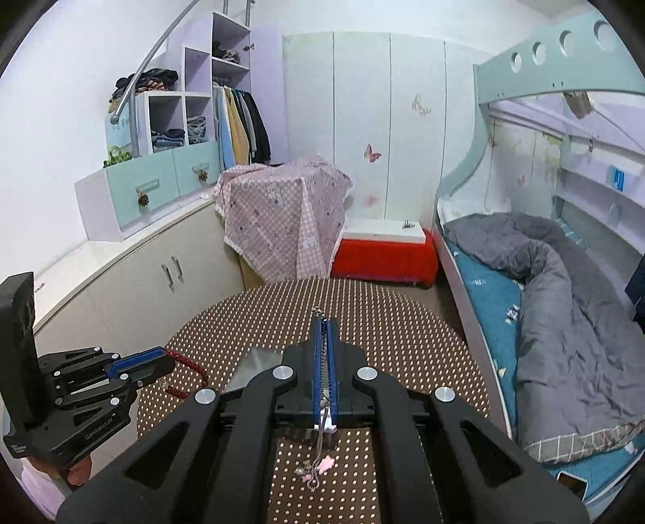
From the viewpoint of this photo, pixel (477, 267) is 1099 mm away.
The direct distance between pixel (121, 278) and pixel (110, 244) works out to 226 mm.
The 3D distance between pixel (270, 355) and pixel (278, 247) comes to 958 mm.
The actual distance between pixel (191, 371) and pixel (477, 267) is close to 1277 mm.
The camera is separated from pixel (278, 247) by 1242 mm.
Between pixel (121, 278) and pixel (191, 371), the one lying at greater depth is pixel (121, 278).
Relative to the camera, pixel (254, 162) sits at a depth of 1490 mm.
